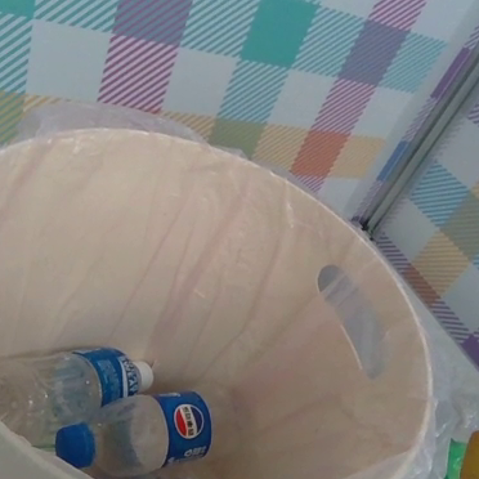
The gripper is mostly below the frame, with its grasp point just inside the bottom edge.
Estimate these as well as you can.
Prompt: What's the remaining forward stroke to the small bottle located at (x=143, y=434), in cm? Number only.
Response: 20.5

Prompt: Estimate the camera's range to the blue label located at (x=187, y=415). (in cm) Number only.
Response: 39.2

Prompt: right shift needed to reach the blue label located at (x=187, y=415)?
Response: Nope.

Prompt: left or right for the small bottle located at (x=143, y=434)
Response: left

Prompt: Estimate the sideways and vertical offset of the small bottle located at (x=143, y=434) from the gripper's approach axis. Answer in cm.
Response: 4.3 left, 19.2 down

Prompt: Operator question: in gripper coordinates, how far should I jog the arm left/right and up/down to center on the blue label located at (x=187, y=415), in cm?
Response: 1.3 left, 20.1 down

